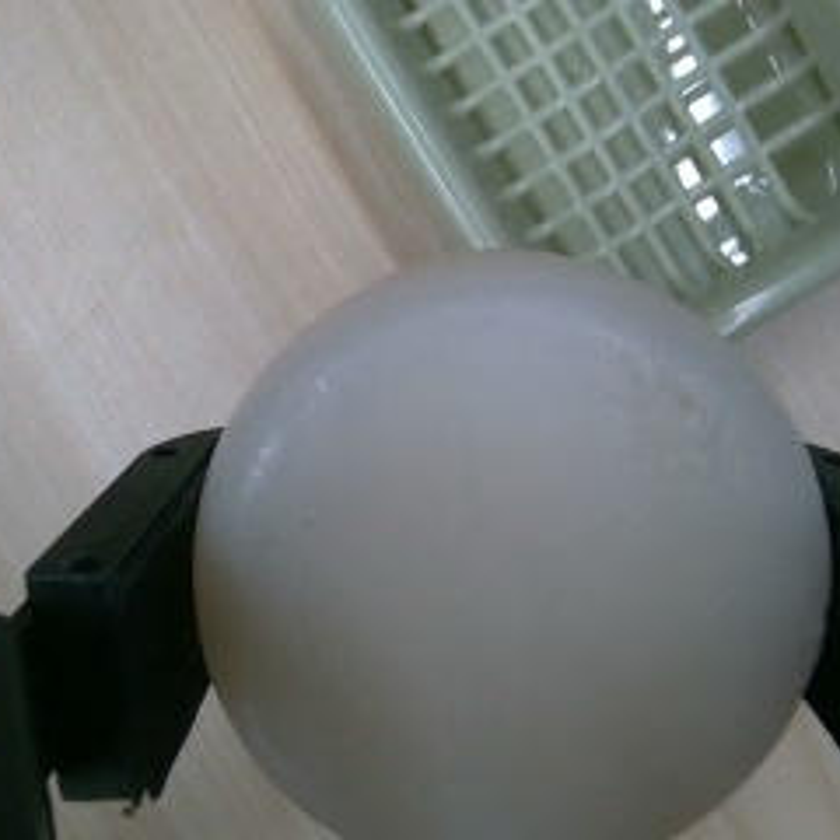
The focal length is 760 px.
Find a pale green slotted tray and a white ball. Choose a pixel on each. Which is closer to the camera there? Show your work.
Pale green slotted tray: at (694, 141), depth ≈ 15.3 cm
White ball: at (512, 551), depth ≈ 7.1 cm
Depths: 7.1 < 15.3
Closer to the camera: white ball
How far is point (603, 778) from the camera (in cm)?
7.5
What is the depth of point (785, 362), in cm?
17.0
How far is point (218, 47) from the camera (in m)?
0.167
